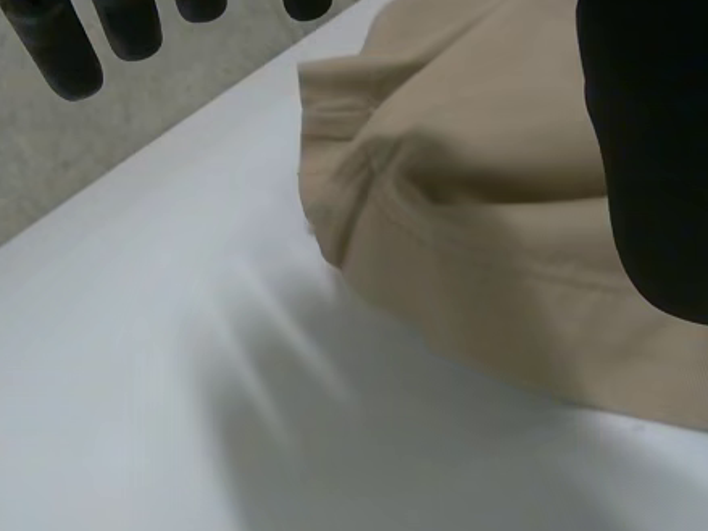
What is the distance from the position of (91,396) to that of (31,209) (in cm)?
33.5

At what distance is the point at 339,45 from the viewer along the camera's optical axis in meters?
0.588

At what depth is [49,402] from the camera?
0.358 metres

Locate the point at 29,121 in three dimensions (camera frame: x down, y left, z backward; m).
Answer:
(-0.137, 0.309, -0.577)

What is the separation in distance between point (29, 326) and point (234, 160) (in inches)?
7.75

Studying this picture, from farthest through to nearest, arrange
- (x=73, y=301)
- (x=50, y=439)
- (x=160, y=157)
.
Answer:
(x=160, y=157) > (x=73, y=301) > (x=50, y=439)

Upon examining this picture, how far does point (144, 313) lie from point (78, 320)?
64mm

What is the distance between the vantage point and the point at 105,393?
344 mm

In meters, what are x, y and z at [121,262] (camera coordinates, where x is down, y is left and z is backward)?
(-0.002, 0.171, -0.456)

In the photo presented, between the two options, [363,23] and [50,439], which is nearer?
[50,439]

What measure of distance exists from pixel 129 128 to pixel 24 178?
0.112 meters

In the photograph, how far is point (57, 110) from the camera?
584 millimetres

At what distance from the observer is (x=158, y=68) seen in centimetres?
61.0

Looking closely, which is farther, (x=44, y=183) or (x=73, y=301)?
(x=44, y=183)

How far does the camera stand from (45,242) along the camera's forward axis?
1.805 ft

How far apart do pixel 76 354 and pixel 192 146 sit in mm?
244

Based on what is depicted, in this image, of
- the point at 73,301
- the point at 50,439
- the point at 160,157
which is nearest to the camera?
the point at 50,439

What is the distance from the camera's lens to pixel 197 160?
538 millimetres

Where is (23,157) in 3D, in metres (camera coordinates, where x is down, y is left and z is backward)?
(-0.104, 0.319, -0.586)

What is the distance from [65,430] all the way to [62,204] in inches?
13.56

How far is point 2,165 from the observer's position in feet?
1.905

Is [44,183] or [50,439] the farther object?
[44,183]

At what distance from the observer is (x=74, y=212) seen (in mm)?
577
